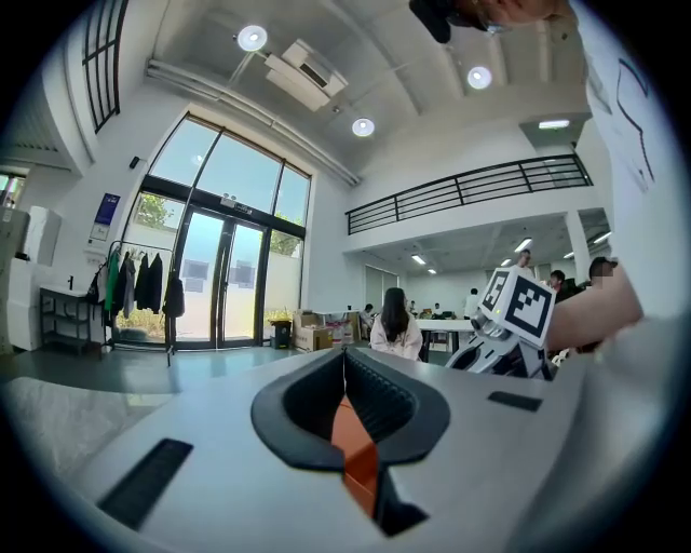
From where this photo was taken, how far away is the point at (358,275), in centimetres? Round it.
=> 504 centimetres
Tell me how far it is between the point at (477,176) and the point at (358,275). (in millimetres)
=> 4037 millimetres
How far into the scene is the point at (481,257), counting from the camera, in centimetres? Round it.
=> 468 centimetres
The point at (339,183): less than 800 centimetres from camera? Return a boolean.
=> True
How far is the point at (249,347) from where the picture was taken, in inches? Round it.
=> 106 inches
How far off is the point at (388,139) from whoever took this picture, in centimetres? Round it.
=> 404 centimetres
